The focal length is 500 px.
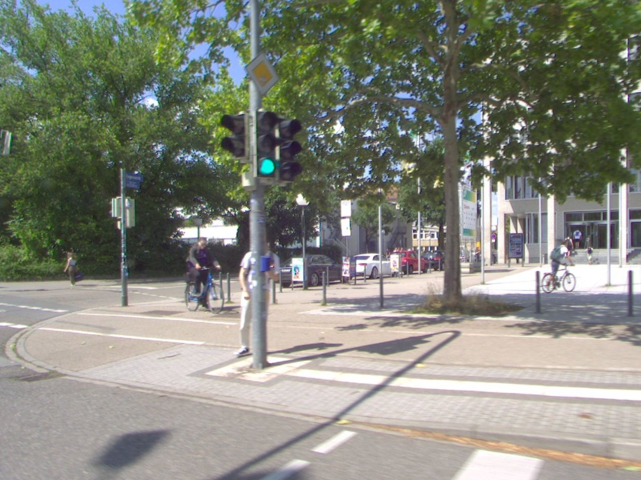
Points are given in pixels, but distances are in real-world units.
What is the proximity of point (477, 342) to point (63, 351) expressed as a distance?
6.66 m

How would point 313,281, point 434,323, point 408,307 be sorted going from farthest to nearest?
point 313,281, point 408,307, point 434,323

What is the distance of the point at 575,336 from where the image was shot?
6.99m

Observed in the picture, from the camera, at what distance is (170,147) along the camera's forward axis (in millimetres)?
29285

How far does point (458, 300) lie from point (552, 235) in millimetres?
34974

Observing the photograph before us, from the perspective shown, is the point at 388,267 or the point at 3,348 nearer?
the point at 3,348

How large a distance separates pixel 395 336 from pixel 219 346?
2.86 metres

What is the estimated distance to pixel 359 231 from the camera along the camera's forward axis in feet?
232

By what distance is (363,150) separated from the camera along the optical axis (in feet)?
48.9

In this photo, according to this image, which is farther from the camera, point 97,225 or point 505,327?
point 97,225

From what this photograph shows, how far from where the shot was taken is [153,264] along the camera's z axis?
33.1 m

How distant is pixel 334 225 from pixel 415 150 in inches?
1645

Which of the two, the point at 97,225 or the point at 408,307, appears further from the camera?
the point at 97,225

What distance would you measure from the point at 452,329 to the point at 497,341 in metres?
1.15

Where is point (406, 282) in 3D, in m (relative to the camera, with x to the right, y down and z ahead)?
(4.28, 2.01, 24.48)

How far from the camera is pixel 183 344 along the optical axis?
8611 mm

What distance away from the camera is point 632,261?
37.9m

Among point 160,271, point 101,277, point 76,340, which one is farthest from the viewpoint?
point 160,271

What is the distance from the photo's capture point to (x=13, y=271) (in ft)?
95.6

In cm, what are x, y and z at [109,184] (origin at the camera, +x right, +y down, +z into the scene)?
(-1319, -330, 3267)

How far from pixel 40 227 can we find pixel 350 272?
783 inches

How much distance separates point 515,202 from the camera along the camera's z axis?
157 feet

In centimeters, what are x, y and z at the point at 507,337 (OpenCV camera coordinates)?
(279, 140, 724)
